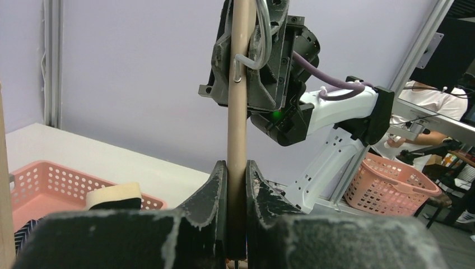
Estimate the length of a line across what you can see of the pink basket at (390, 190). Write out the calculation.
True span ~ 24.7 cm
Opposite edges: (353, 178), (426, 199)
Apparent span = sqrt((426 - 353)**2 + (199 - 178)**2) = 76 px
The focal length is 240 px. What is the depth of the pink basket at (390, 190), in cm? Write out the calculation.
Distance from the camera = focal length * true span / apparent span = 240 * 24.7 / 76 = 78.0 cm
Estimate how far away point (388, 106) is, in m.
0.459
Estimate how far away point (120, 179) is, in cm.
65.6
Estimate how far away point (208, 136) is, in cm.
83.0
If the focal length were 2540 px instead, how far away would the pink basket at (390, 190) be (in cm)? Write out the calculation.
Distance from the camera = focal length * true span / apparent span = 2540 * 24.7 / 76 = 825.5 cm
